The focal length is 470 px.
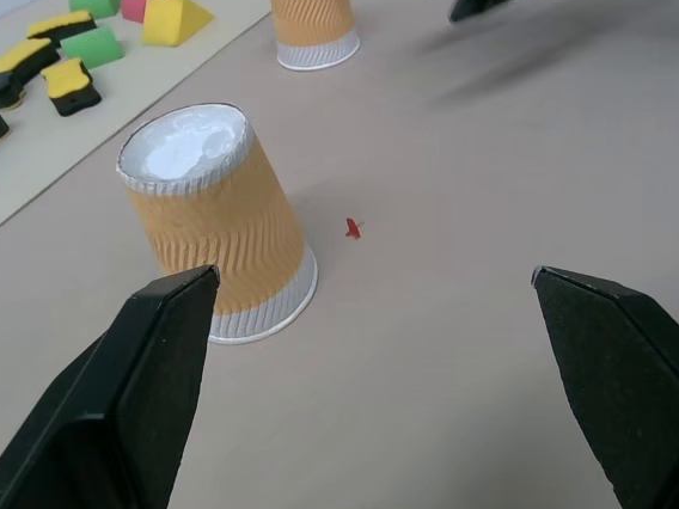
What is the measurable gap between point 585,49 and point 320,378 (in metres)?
0.30

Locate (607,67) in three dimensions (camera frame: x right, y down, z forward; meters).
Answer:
(0.179, -0.125, 0.317)

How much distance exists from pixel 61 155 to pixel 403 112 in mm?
251

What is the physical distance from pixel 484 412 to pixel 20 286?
24.7cm

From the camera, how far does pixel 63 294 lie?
0.822 ft

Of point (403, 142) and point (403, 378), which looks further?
point (403, 142)

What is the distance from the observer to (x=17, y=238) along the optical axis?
29.0cm

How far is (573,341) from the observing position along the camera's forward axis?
89mm

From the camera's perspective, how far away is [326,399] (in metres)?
0.19

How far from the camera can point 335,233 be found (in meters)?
0.25

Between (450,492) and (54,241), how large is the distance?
0.26 metres

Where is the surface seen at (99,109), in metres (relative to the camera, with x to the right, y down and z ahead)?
(-0.198, -0.120, 0.391)

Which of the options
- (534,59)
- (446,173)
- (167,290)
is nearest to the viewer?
(167,290)

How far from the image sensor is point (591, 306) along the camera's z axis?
0.272 feet

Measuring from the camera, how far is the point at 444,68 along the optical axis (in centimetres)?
34.8

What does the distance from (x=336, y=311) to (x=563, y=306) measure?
13.4 centimetres

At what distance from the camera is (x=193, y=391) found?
0.278 ft

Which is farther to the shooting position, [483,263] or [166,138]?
[483,263]

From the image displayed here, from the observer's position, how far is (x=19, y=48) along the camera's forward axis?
1.542 feet

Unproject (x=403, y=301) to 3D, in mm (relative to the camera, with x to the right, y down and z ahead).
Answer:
(29, 21, 216)

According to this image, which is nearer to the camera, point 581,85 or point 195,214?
point 195,214

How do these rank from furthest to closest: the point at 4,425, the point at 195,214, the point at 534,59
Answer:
the point at 534,59 → the point at 4,425 → the point at 195,214

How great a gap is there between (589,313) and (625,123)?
0.24 meters
